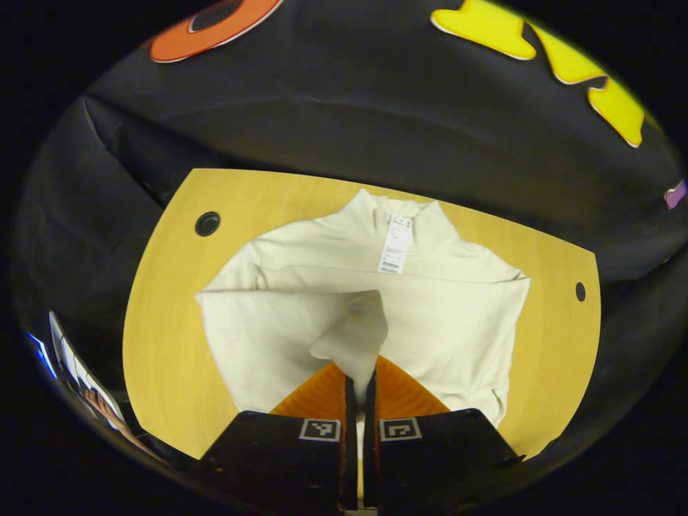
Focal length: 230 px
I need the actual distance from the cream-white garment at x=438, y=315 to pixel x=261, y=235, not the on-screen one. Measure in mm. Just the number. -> 305
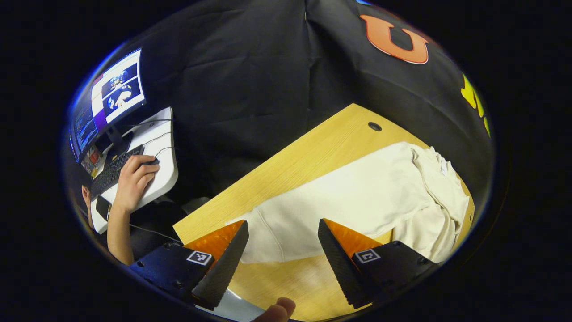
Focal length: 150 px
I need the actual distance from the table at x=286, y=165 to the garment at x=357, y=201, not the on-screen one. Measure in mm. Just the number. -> 156
